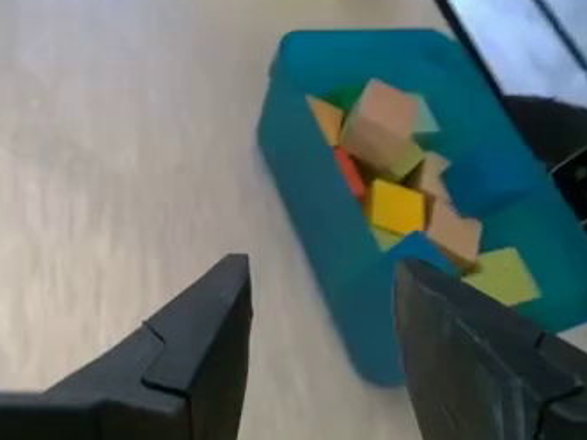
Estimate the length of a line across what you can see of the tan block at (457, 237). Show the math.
Actual size ≈ 3.0 cm
Opposite edges: (429, 222), (477, 249)
Apparent size = √((477 − 429)² + (249 − 222)²) = 55 px
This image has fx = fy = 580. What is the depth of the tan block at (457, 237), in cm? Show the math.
Distance = focal length × actual size ÷ apparent size = 580 × 3.0 ÷ 55 = 31.6 cm
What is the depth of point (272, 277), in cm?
30.1
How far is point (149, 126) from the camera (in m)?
0.329
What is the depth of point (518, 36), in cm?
213.4
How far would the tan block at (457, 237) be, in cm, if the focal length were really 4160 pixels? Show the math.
Distance = focal length × actual size ÷ apparent size = 4160 × 3.0 ÷ 55 = 226.9 cm
